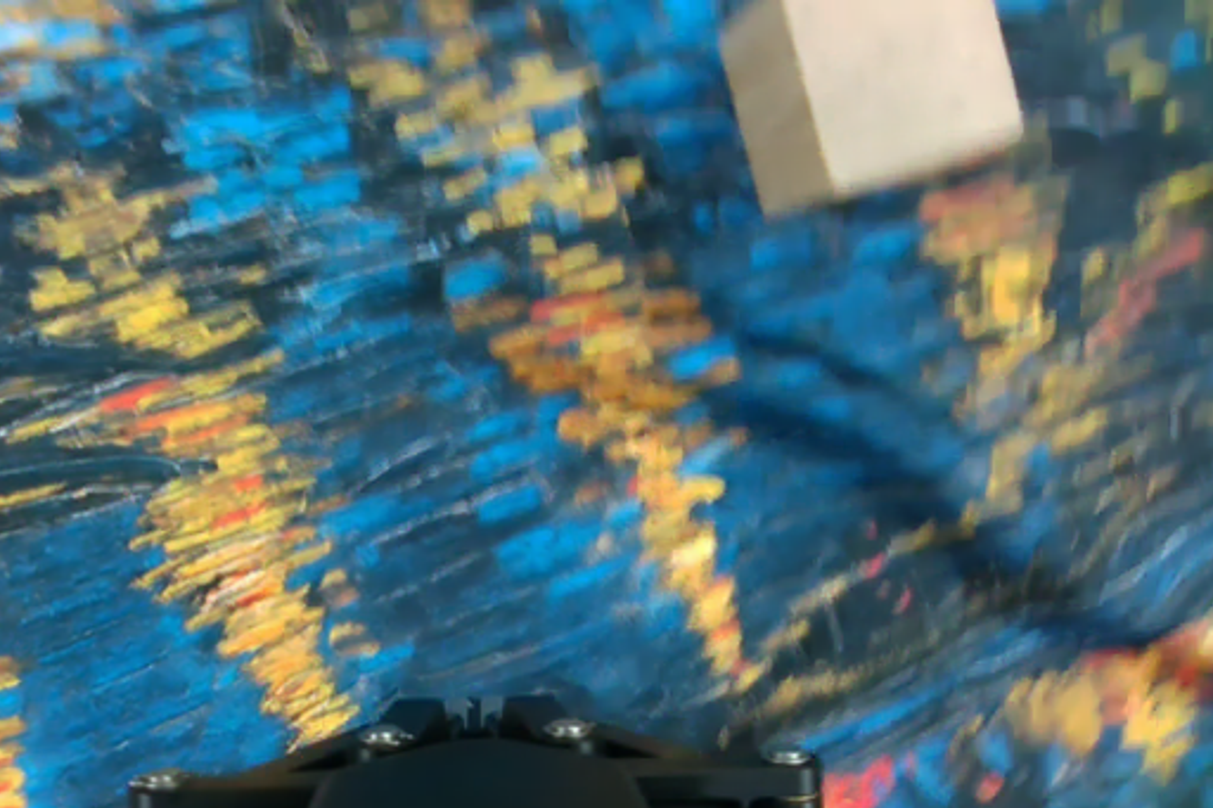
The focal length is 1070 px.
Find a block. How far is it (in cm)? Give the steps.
Position in the image: (870, 81)
Edges: (737, 115), (1004, 49)
Apparent size = √((1004 - 737)² + (115 - 49)²) = 275 px
Actual size ≈ 8.0 cm
Distance from the camera = focal length × actual size / apparent size = 1070 × 8.0 / 275 = 31.1 cm
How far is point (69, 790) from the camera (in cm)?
36.7
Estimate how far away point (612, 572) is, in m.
0.37
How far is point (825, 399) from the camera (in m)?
0.37
